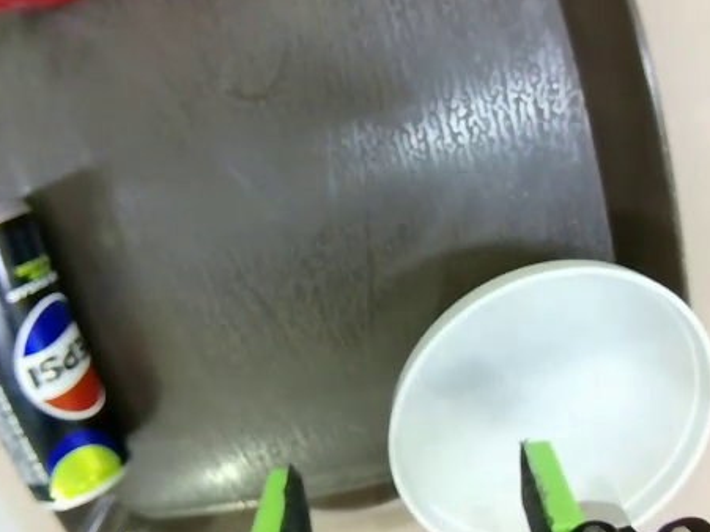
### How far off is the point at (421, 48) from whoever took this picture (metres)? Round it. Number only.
0.19

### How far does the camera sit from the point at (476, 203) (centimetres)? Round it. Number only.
21

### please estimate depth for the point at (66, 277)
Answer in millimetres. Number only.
215

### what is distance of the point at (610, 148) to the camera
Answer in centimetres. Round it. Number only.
20

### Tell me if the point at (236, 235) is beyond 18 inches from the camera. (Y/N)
N.

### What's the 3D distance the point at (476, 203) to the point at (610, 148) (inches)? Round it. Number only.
2

